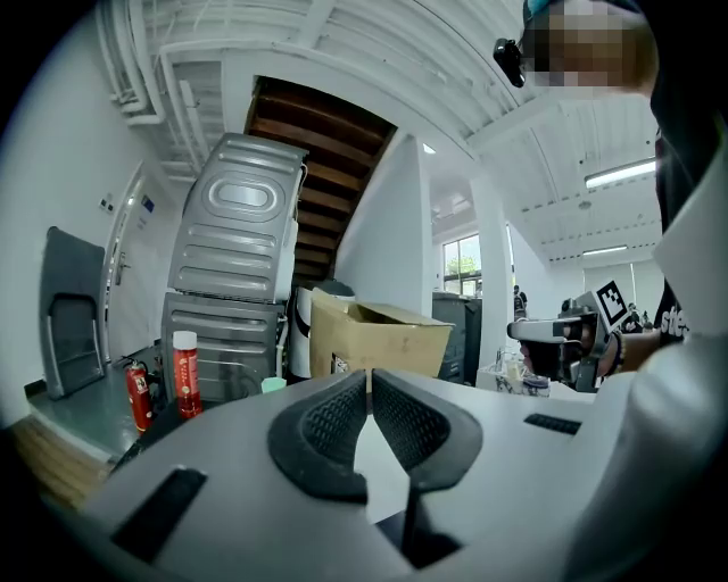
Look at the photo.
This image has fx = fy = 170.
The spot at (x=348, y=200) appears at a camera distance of 1.83 metres.
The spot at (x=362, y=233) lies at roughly 1.93 metres from the camera.
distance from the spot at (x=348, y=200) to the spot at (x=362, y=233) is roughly 0.41 metres
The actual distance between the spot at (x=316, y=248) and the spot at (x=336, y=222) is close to 0.44 metres.
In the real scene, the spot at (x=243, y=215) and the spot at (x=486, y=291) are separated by 1.89 metres, point to point.
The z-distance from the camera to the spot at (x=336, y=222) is 1.98 metres.
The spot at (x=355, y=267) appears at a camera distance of 2.00 metres.
